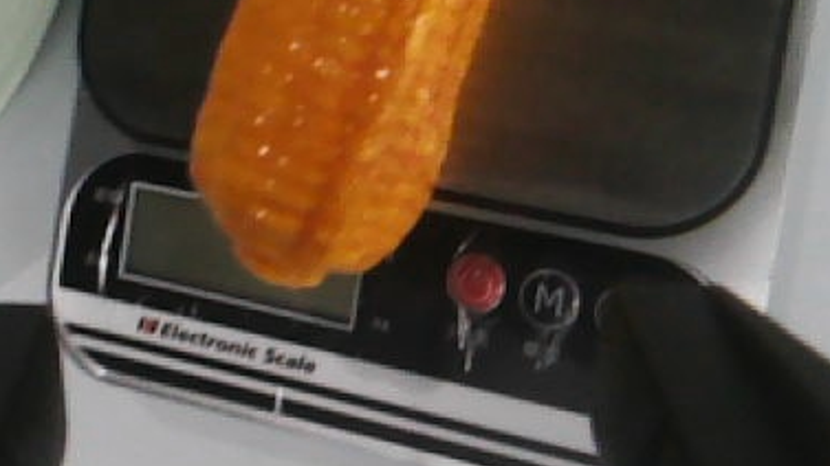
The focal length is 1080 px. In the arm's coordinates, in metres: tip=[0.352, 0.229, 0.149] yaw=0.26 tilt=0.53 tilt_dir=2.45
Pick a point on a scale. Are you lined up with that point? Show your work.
Scale: pixel (621, 139)
Where the gripper would land: (499, 266)
Offset right in the picture ~ 0.025 m
Offset up in the picture ~ 0.025 m
Picture right, in the arm's axes = (cos(yaw), sin(yaw)) = (cos(0.26), sin(0.26)) = (0.966, 0.257)
Picture up, in the arm's axes = (-sin(yaw), cos(yaw)) = (-0.257, 0.966)
Move = offset right * picture right + offset up * picture up = 0.025 * (0.966, 0.257) + 0.025 * (-0.257, 0.966) = (0.018, 0.031) m
Target = tip + move = (0.352, 0.229) + (0.018, 0.031) = (0.370, 0.260) m
Distance to move = sqrt(0.018**2 + 0.031**2) = 0.036 m
Lined up (within 0.02 m)? 0.036 >= 0.02, so no
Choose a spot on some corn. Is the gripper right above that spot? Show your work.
Corn: pixel (322, 132)
Where the gripper would land: (499, 266)
Offset right in the picture ~ -0.018 m
Offset up in the picture ~ 0.027 m
Picture right, in the arm's axes = (cos(yaw), sin(yaw)) = (cos(0.26), sin(0.26)) = (0.966, 0.257)
Picture up, in the arm's axes = (-sin(yaw), cos(yaw)) = (-0.257, 0.966)
Move = offset right * picture right + offset up * picture up = -0.018 * (0.966, 0.257) + 0.027 * (-0.257, 0.966) = (-0.024, 0.021) m
Target = tip + move = (0.352, 0.229) + (-0.024, 0.021) = (0.328, 0.250) m
Distance to move = sqrt((-0.024)**2 + 0.021**2) = 0.032 m
Lined up (within 0.02 m)? 0.032 >= 0.02, so no
